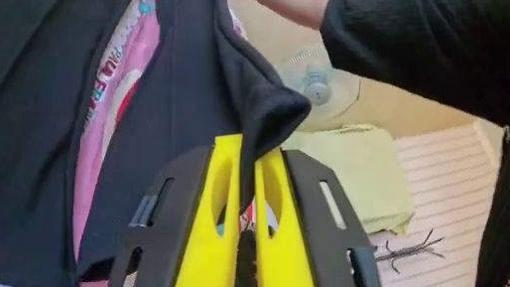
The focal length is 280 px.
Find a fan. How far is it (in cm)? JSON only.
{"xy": [309, 71], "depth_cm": 143.5}
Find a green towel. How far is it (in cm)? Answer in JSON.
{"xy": [365, 160], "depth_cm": 241.4}
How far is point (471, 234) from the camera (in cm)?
215.8
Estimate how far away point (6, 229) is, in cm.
18.9
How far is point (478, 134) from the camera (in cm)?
265.2
